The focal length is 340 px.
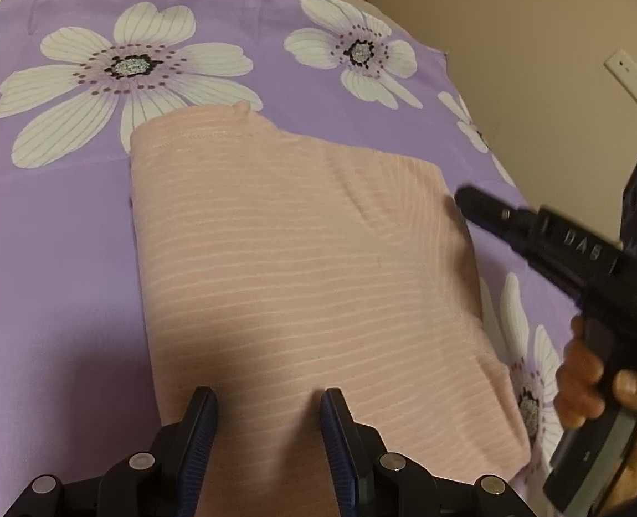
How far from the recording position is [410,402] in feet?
0.467

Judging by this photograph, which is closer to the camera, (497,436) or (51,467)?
(51,467)

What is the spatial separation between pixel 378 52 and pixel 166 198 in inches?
17.49

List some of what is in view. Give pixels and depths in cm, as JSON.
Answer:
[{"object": "folded pink striped garment", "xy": [304, 286], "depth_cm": 14.2}]

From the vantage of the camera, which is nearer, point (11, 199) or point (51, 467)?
point (51, 467)

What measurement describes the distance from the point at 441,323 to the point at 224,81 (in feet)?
0.848

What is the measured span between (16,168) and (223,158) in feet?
0.424

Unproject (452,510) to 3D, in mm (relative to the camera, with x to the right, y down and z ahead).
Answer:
(34, 57, 60)

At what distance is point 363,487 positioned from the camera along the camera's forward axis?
0.214ft

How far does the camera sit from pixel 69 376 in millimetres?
104

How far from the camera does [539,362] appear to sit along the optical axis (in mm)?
272

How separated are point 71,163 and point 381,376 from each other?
204 mm

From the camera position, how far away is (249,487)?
94 mm

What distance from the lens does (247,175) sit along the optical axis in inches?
6.15

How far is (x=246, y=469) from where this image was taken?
97 millimetres

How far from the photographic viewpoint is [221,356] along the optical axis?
0.114 metres

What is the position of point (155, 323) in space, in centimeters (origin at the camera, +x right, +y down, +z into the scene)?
(-6.1, 2.3, 11.7)

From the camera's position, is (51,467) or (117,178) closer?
(51,467)
